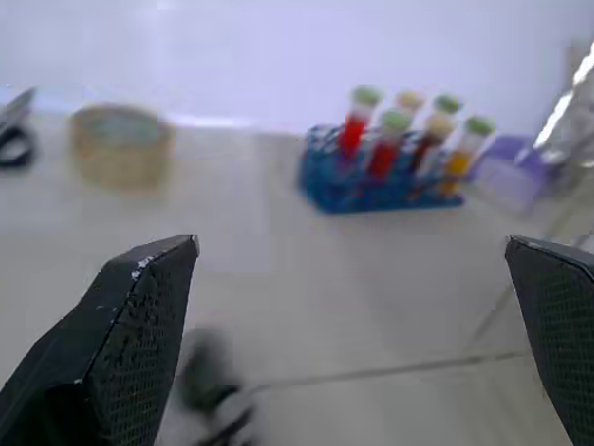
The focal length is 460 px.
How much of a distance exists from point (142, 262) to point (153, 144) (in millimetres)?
399

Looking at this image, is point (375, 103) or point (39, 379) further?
point (375, 103)

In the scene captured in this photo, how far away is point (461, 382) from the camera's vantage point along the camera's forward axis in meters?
0.366

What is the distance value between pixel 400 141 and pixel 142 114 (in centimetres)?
28.5

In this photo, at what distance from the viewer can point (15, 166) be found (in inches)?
16.73

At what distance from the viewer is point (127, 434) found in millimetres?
67

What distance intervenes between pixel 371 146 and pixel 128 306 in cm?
48.4

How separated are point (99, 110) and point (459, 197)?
457 mm

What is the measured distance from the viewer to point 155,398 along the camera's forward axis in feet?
0.250

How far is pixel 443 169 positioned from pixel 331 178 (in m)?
0.163

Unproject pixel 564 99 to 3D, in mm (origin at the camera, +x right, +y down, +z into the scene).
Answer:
(464, -216, 782)

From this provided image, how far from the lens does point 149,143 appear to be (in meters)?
0.451

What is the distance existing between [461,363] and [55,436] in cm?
37.7

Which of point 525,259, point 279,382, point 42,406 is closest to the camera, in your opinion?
point 42,406

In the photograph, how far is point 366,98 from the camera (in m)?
0.530

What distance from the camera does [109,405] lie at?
0.062 m

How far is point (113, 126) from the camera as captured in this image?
46.7 centimetres

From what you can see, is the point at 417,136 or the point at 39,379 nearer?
the point at 39,379

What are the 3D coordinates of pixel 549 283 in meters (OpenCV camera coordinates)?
(0.047, 0.011, 0.084)

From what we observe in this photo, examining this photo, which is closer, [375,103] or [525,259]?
[525,259]

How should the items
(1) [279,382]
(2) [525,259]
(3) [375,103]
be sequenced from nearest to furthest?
1. (2) [525,259]
2. (1) [279,382]
3. (3) [375,103]

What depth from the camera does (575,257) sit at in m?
0.078

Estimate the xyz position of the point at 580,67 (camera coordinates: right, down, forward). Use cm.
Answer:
(49.8, -27.3, 78.7)
